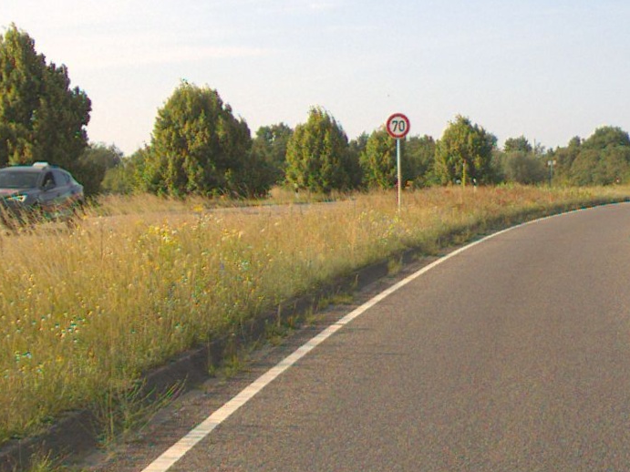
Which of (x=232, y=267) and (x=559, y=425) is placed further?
(x=232, y=267)

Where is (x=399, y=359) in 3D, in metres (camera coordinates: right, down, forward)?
(0.73, 1.01, 12.72)

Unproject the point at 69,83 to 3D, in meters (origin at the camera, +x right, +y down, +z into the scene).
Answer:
(-11.29, -6.80, 69.91)

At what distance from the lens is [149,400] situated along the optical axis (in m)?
9.78

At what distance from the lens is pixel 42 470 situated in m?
7.58

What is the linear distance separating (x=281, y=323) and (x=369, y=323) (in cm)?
195

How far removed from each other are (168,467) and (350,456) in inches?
39.8

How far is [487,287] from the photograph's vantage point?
20781 mm

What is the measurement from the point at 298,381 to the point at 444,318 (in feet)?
16.9

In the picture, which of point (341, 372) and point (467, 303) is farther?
point (467, 303)

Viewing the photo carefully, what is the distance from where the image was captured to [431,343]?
13.8 meters

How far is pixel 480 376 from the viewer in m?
11.6

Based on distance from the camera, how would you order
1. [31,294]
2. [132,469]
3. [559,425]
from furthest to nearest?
[31,294] → [559,425] → [132,469]

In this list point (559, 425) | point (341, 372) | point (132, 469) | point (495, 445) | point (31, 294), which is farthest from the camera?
point (341, 372)

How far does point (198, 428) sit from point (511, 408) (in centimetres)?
216

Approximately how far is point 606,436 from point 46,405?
329 cm

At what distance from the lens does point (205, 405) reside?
10.1 metres

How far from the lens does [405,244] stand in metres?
28.0

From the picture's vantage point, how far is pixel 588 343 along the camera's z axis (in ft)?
45.6

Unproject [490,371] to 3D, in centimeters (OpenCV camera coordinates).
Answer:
(143, 106, 1197)

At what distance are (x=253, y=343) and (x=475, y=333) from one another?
255cm

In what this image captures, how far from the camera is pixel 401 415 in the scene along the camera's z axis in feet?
32.2

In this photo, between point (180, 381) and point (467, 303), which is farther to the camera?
point (467, 303)
